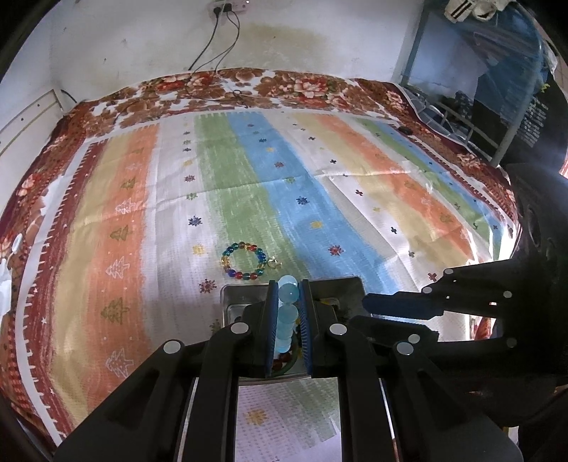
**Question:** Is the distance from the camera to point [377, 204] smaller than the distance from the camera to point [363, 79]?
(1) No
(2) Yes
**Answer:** (2) Yes

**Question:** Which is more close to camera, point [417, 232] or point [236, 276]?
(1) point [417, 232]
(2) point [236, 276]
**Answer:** (2) point [236, 276]

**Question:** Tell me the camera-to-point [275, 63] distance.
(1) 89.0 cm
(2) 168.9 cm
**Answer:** (1) 89.0 cm

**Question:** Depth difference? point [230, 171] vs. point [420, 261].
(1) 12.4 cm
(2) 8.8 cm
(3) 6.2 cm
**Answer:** (2) 8.8 cm

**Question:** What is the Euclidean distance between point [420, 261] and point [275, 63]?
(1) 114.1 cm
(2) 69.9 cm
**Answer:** (1) 114.1 cm

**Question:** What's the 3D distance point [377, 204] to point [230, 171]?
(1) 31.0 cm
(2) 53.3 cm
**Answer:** (1) 31.0 cm

